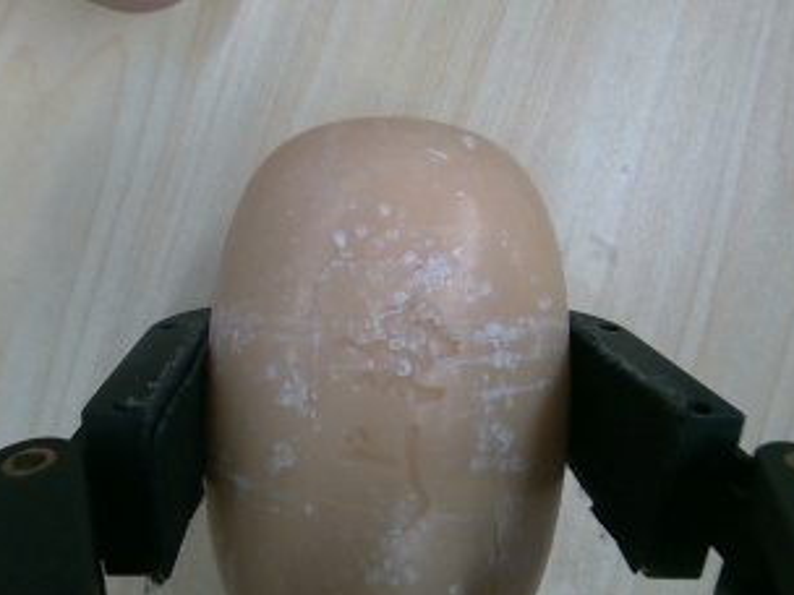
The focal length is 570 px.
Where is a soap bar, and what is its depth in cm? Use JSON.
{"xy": [387, 332], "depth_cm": 7.4}
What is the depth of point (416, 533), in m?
0.073
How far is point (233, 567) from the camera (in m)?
0.082
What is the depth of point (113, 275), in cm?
13.6
